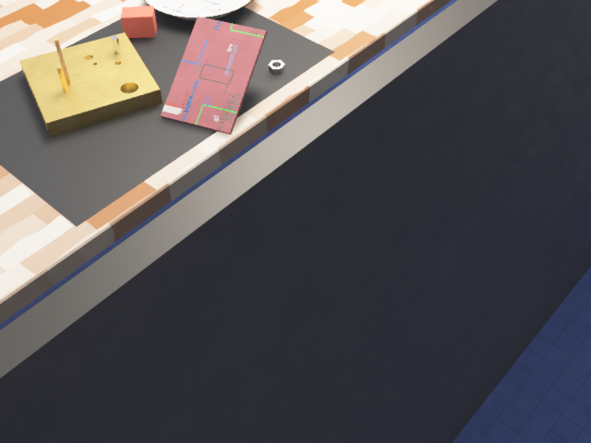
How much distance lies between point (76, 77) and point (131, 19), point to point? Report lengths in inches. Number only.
5.4
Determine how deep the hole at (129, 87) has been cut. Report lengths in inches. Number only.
0.5
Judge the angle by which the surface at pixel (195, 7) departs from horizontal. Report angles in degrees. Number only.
0
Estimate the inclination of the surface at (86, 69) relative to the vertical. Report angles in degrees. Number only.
90
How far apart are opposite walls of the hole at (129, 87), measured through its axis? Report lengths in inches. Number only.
0.9
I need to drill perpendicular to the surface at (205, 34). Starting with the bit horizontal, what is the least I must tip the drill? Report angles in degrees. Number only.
61
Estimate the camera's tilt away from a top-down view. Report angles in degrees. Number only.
42
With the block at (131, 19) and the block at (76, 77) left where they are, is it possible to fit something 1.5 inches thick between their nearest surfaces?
No
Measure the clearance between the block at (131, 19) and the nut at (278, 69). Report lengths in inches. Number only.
7.2
